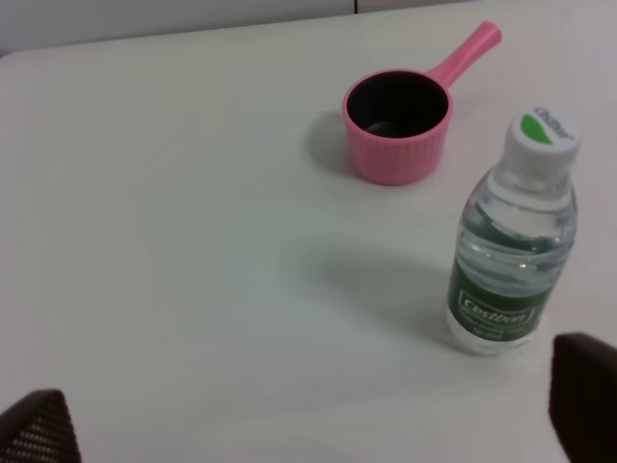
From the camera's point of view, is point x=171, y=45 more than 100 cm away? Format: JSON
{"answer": false}

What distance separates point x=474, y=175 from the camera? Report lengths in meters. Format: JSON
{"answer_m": 0.500}

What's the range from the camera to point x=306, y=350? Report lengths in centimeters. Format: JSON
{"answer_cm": 40.3}

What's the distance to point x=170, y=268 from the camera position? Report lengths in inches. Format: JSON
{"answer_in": 17.9}

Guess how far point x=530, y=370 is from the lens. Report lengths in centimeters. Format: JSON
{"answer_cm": 38.6}

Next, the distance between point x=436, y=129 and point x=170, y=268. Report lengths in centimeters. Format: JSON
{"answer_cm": 23.2}

